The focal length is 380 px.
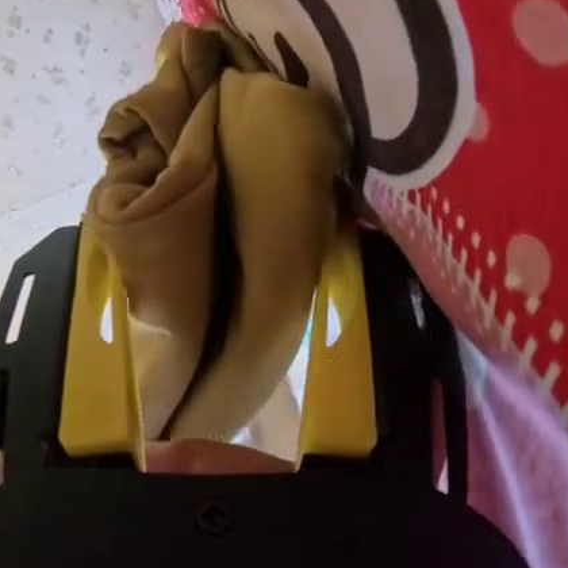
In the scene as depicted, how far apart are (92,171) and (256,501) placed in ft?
4.929

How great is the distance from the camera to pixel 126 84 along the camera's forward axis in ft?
3.682

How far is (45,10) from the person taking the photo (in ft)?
2.835

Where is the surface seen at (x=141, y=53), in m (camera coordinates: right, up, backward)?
(-0.475, 0.792, -1.072)

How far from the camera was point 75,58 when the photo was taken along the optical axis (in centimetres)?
100.6

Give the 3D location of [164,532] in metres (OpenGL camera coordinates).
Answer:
(-0.015, -0.036, -0.046)

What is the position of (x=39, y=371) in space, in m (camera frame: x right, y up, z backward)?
(-0.048, -0.019, -0.065)

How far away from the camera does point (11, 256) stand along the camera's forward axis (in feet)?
4.524

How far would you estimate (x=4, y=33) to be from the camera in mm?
857

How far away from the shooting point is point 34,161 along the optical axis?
118.4 cm

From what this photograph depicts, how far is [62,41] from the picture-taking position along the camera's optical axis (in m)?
0.953

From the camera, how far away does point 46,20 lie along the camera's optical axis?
88.9cm

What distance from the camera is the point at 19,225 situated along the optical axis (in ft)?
4.344
